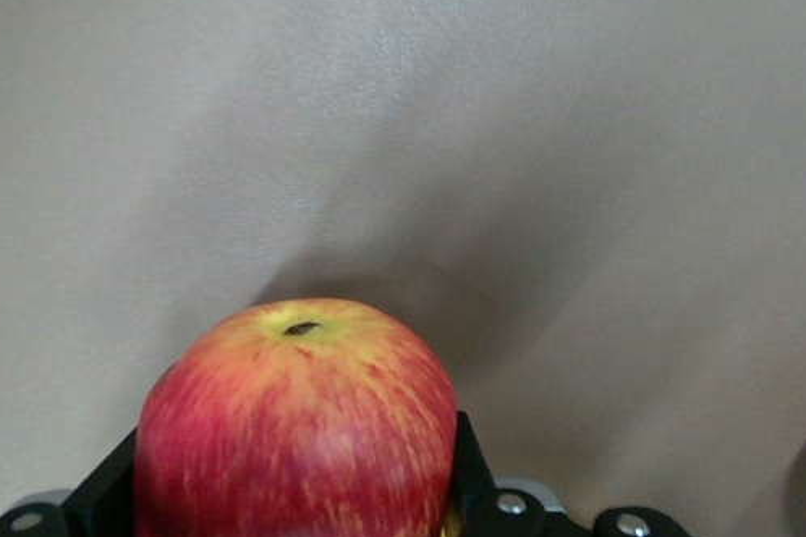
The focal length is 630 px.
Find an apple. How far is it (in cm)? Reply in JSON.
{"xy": [295, 440], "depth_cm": 11.1}
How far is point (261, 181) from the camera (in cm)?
18.8
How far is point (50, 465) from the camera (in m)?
0.202
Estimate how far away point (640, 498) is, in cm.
19.5
